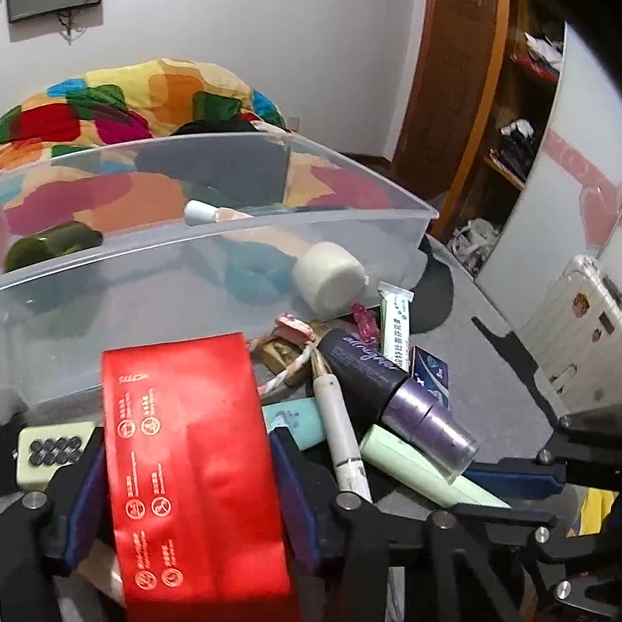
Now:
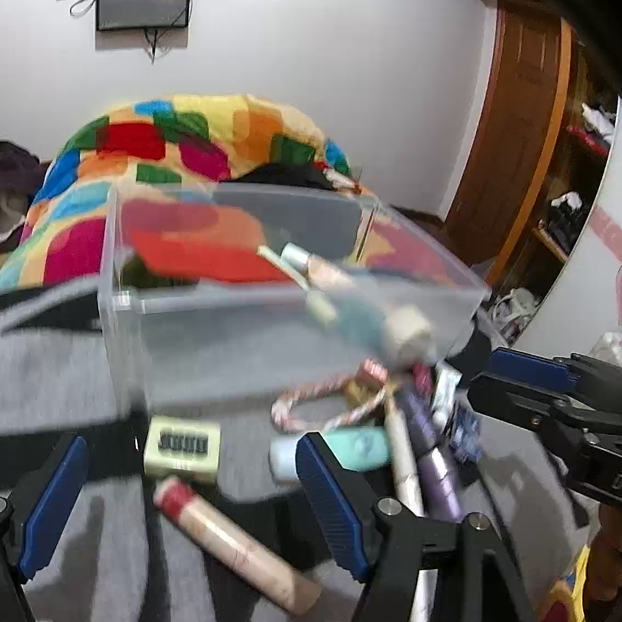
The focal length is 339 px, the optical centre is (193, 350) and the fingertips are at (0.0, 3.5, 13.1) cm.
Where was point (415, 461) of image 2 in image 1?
[355, 431]
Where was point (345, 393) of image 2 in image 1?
[263, 358]
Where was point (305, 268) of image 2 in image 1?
[212, 220]
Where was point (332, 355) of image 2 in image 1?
[242, 314]
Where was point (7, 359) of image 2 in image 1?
out of view
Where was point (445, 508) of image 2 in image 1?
[410, 486]
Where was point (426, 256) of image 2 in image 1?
[366, 189]
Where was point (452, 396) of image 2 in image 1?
[406, 341]
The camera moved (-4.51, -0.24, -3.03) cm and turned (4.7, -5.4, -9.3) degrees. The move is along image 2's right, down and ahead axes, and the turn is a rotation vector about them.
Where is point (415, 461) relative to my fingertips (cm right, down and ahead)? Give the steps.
Same point in image 1: (355, 431)
Lens distortion: too large to triangulate
Estimated depth ~ 14.8 cm
Right of the camera ~ 12.1 cm
Down from the camera ~ 6.1 cm
From the fingertips = (right, down, depth) - fingertips = (12.1, 6.1, 14.8) - (0.0, 3.5, 13.1) = (12.1, 2.6, 1.7) cm
Between the fingers? no
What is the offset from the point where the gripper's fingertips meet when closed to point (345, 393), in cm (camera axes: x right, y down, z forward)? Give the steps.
Same point in image 1: (263, 358)
Lens distortion: too large to triangulate
Estimated depth ~ 19.2 cm
Right of the camera ~ 9.4 cm
Down from the camera ~ 2.7 cm
From the fingertips = (right, down, depth) - fingertips = (9.4, 2.7, 19.2) - (0.0, 3.5, 13.1) = (9.4, -0.8, 6.1) cm
Between the fingers? no
